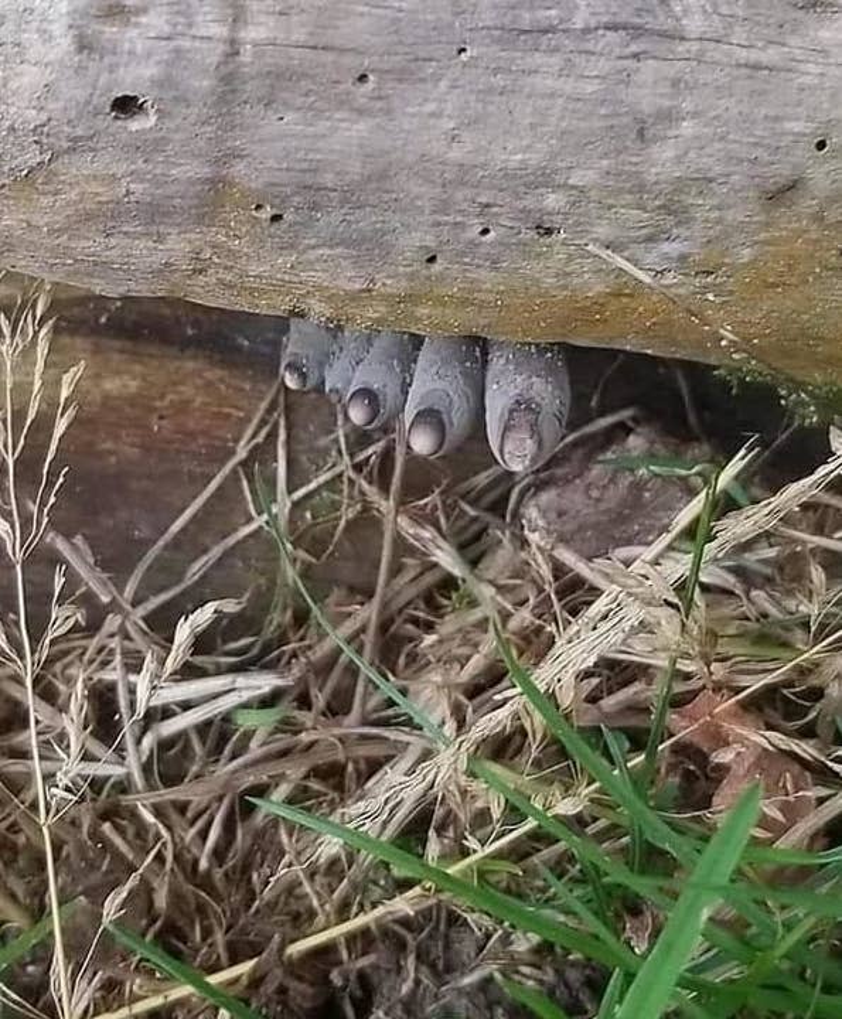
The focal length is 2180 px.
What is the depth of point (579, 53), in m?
0.55
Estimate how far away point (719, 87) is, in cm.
54.9
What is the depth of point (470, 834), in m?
0.65
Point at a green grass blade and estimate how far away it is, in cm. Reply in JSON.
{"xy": [449, 885], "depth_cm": 55.6}
